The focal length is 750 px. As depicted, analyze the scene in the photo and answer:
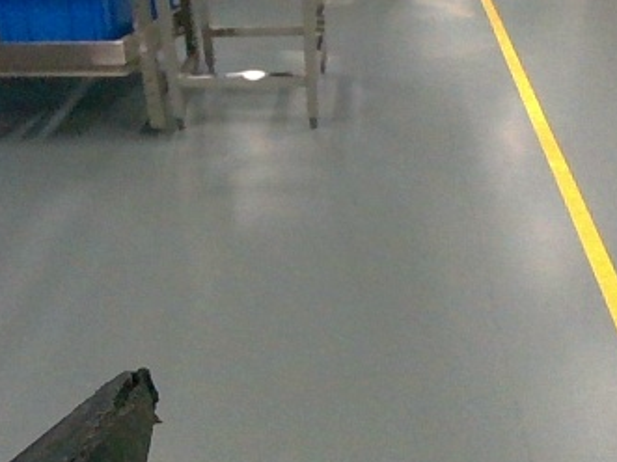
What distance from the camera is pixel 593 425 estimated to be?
1.40m

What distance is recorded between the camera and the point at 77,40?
236.5cm

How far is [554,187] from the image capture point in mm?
2195

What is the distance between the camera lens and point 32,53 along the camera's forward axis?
7.789 feet

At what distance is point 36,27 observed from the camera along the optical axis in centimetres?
235.7

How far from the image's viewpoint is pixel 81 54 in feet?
7.77

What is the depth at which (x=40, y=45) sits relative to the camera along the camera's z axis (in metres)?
2.36

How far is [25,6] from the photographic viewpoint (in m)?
2.33
